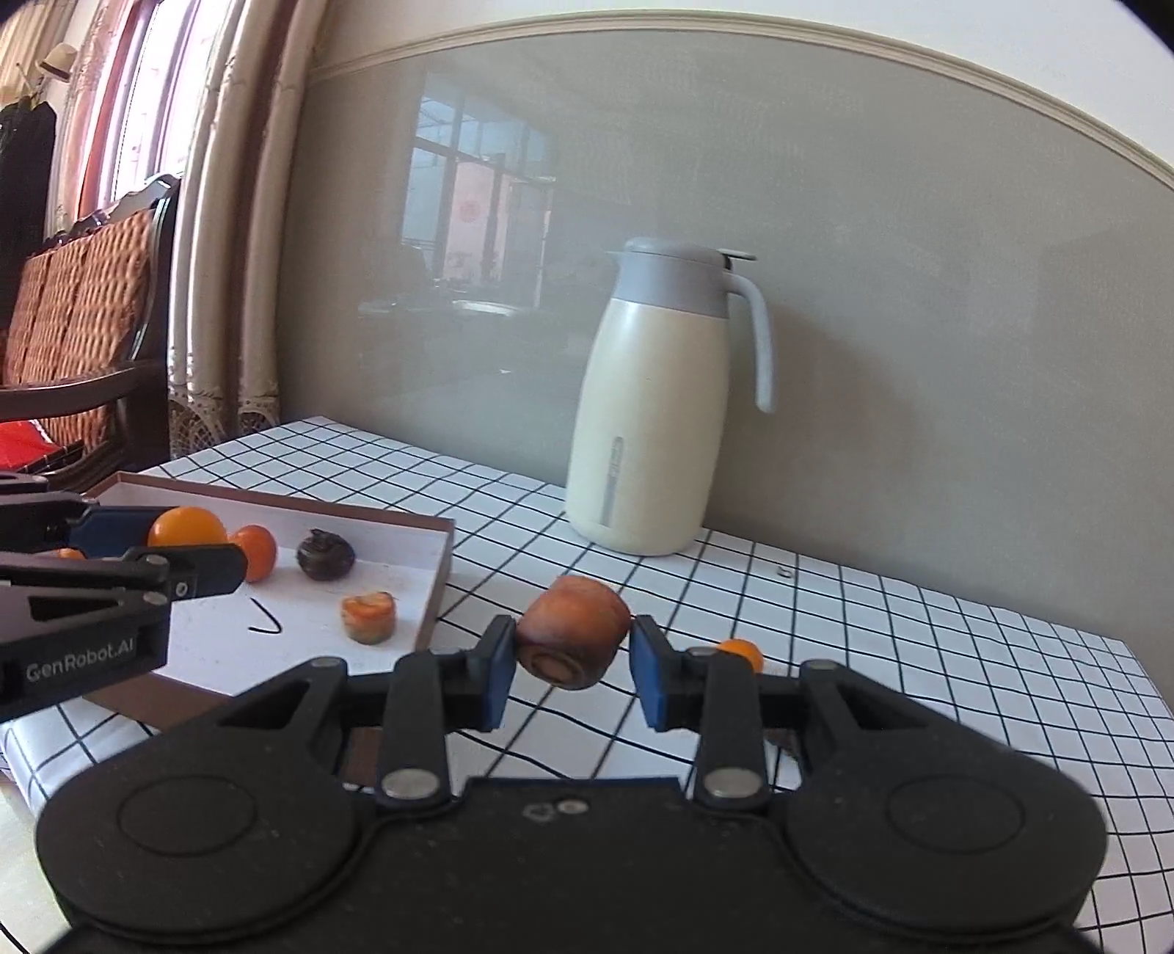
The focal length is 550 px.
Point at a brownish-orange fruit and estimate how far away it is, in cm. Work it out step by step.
Pixel: (572, 630)
Edge pixels: (542, 679), (599, 582)
Apparent size = √((599 − 542)² + (679 − 582)²) = 113 px
Actual size ≈ 3.0 cm
Depth = focal length × actual size / apparent size = 550 × 3.0 / 113 = 14.6 cm
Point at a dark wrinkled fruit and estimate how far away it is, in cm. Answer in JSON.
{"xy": [323, 555], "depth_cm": 37.0}
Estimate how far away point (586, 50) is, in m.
0.477
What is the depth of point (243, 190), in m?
0.599
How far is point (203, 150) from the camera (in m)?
0.546
